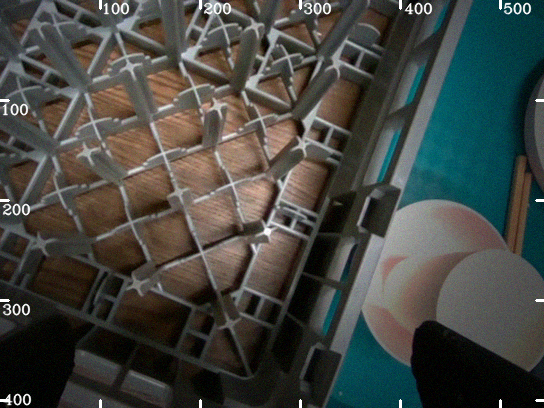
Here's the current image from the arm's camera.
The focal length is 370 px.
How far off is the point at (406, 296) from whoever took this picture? 0.261 m
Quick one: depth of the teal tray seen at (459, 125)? 0.333 m
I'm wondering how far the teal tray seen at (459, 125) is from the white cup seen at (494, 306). 0.170 m
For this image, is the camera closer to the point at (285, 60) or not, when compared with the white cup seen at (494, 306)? no
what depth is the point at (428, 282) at 0.236 m
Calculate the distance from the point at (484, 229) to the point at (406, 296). 0.078 m
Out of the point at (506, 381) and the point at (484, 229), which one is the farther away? the point at (484, 229)
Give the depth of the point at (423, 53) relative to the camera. 0.246 m
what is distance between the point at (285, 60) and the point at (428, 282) 0.184 m
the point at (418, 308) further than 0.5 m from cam no
